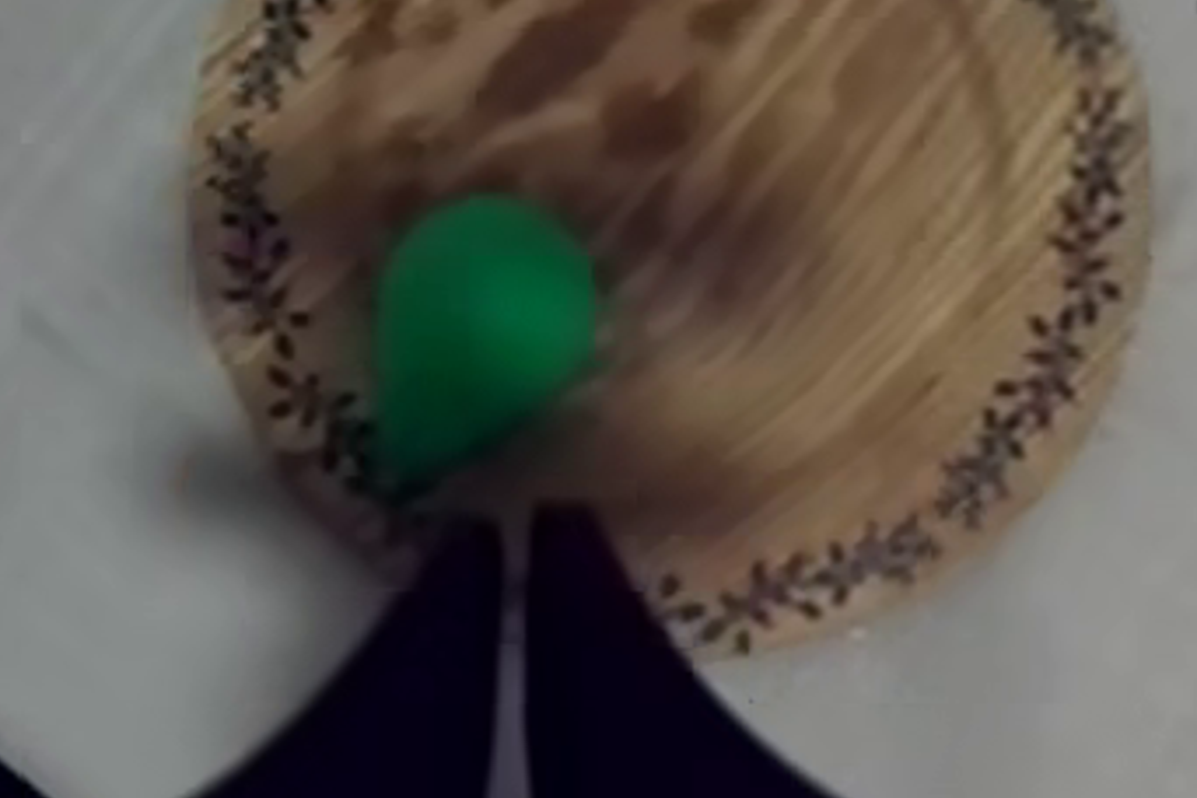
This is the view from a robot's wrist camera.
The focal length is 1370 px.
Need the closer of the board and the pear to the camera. pear
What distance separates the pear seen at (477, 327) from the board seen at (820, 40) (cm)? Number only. 15.0
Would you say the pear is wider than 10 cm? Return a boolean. False
